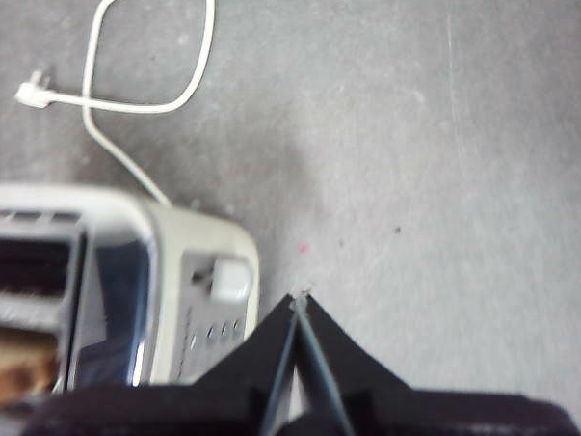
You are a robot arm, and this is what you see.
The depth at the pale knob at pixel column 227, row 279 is 302 mm.
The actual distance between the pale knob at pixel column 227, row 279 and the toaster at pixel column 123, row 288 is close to 71 mm.
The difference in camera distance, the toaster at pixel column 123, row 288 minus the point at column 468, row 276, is -111 mm.
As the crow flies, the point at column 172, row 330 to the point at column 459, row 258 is 241 mm.
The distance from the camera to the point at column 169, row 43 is 487 mm.
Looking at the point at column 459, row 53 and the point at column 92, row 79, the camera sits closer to the point at column 459, row 53.
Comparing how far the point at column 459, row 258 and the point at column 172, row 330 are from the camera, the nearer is the point at column 172, row 330.
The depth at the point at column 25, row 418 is 261 mm.
